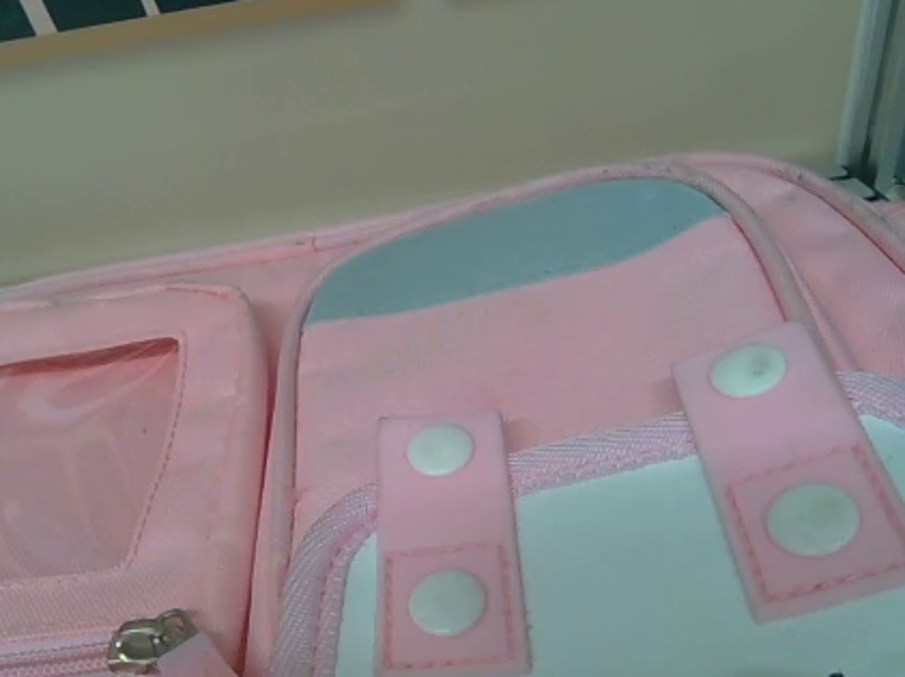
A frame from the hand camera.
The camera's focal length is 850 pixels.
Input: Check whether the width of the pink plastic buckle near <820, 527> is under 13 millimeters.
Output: no
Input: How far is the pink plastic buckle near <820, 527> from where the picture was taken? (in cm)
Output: ~13 centimeters
